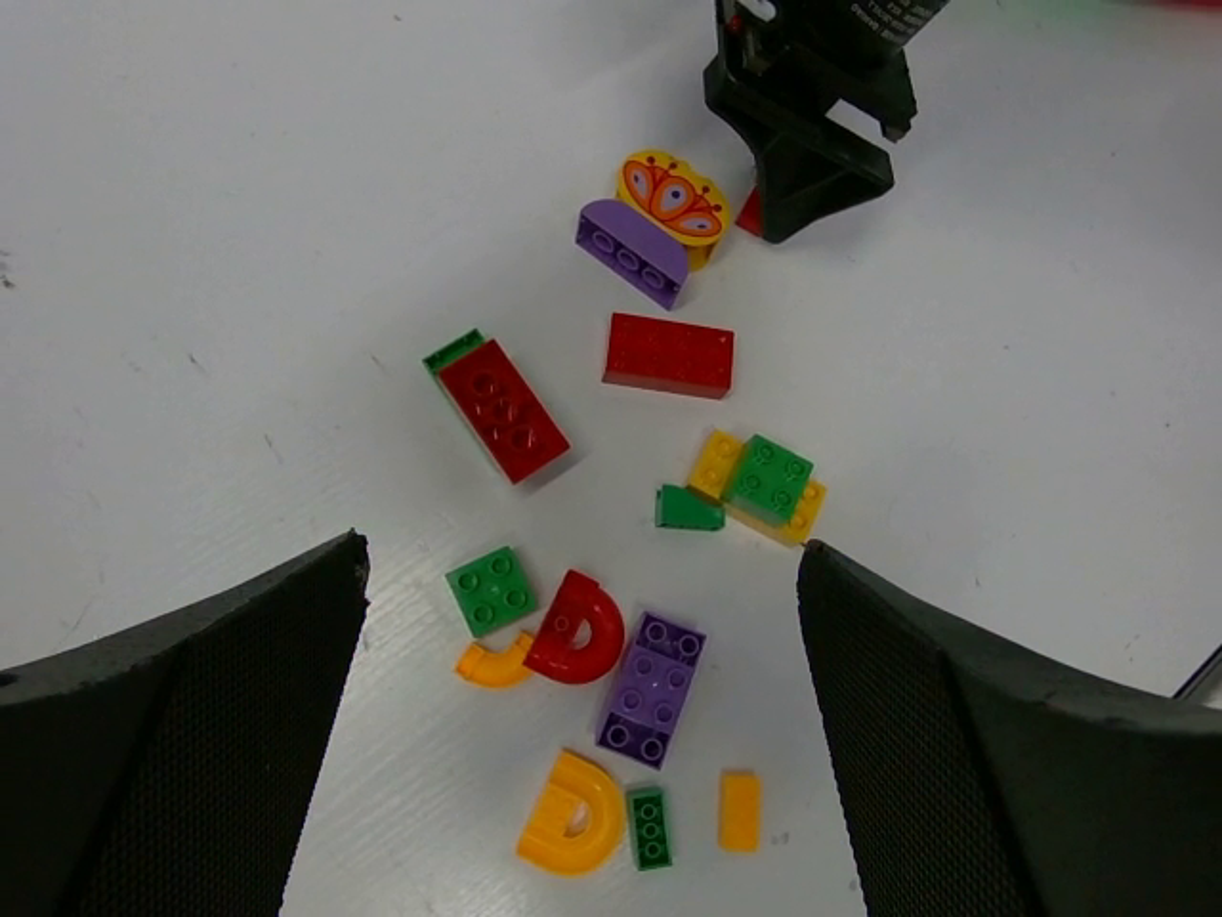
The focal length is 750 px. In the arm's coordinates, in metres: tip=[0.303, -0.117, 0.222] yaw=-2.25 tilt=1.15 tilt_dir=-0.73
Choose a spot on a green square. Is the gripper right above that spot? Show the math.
Green square: at (489, 587)
Spot straight below the gripper: (545, 615)
Offset right in the image: about -0.025 m
Offset up in the image: about 0.012 m
Image right, in the arm's axes = (cos(yaw), sin(yaw)) = (cos(-2.25), sin(-2.25)) = (-0.628, -0.778)
Image up, in the arm's axes = (-sin(yaw), cos(yaw)) = (0.778, -0.628)
Move = offset right * image right + offset up * image up = -0.025 * (-0.628, -0.778) + 0.012 * (0.778, -0.628) = (0.025, 0.012) m
Target = tip + move = (0.303, -0.117) + (0.025, 0.012) = (0.328, -0.105) m
Distance to move = sqrt(0.025^2 + 0.012^2) = 0.028 m
Lined up (within 0.02 m)? 0.028 >= 0.02, so no
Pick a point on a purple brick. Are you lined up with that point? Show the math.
Purple brick: at (634, 247)
Spot straight below the gripper: (545, 615)
Offset right in the image: about 0.037 m
Offset up in the image: about 0.180 m
Image right, in the arm's axes = (cos(yaw), sin(yaw)) = (cos(-2.25), sin(-2.25)) = (-0.628, -0.778)
Image up, in the arm's axes = (-sin(yaw), cos(yaw)) = (0.778, -0.628)
Move = offset right * image right + offset up * image up = 0.037 * (-0.628, -0.778) + 0.180 * (0.778, -0.628) = (0.117, -0.142) m
Target = tip + move = (0.303, -0.117) + (0.117, -0.142) = (0.420, -0.259) m
Distance to move = sqrt(0.117^2 + (-0.142)^2) = 0.184 m
Lined up (within 0.02 m)? 0.184 >= 0.02, so no
